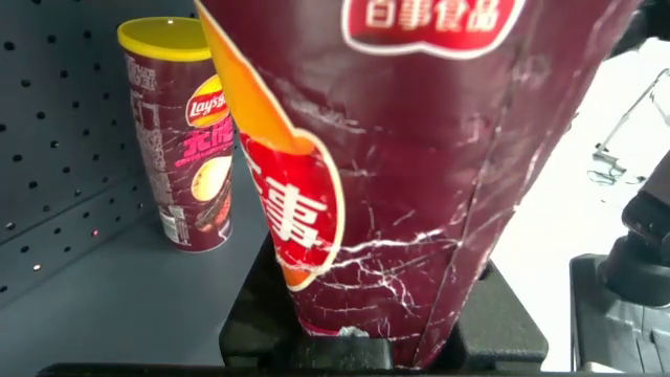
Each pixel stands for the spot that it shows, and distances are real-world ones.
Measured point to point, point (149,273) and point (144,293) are 0.023 m apart.
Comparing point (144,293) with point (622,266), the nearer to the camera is point (144,293).
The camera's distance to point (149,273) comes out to 0.319 m.
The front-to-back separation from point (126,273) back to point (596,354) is 0.107 m.
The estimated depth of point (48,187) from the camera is 0.281 m.
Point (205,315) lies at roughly 0.294 m from the camera.
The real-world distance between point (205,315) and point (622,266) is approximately 0.536 m.
